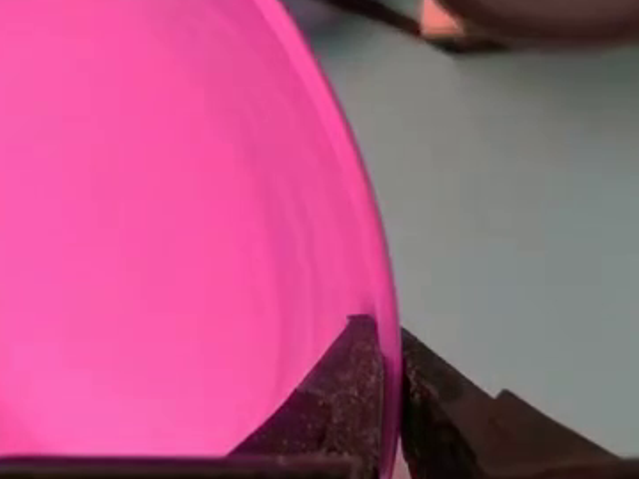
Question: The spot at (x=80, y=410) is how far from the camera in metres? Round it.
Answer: The spot at (x=80, y=410) sits about 0.17 m away.

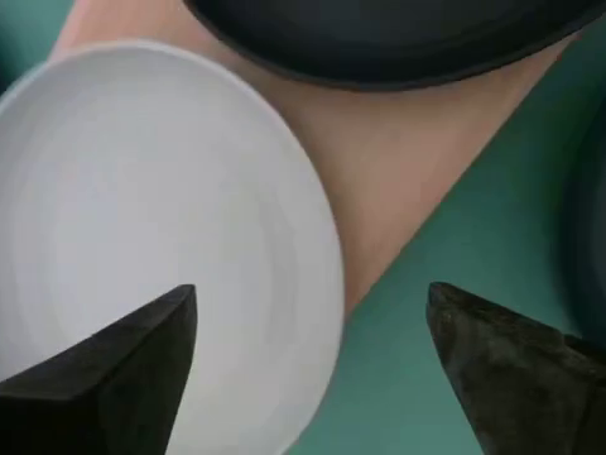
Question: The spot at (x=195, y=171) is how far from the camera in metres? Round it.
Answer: The spot at (x=195, y=171) sits about 0.19 m away.

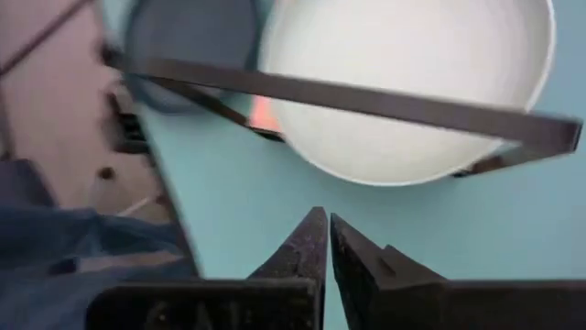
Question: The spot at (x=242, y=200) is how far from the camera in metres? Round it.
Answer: The spot at (x=242, y=200) sits about 0.34 m away.

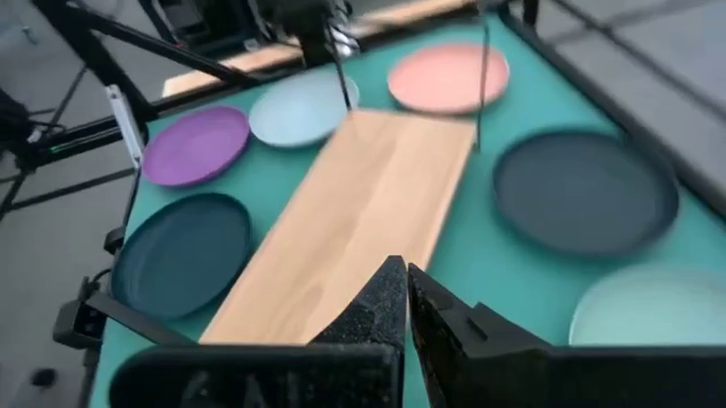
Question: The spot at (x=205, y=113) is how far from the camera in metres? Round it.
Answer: The spot at (x=205, y=113) sits about 0.67 m away.

